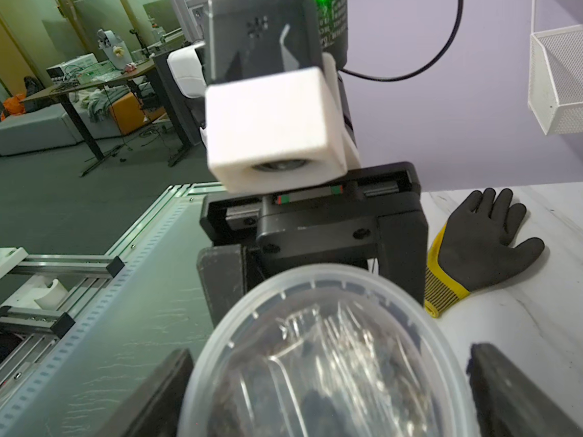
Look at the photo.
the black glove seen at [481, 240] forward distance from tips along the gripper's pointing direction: 33.1 cm
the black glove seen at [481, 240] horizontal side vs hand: Right
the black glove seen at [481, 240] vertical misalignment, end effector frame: Down 21.4 cm
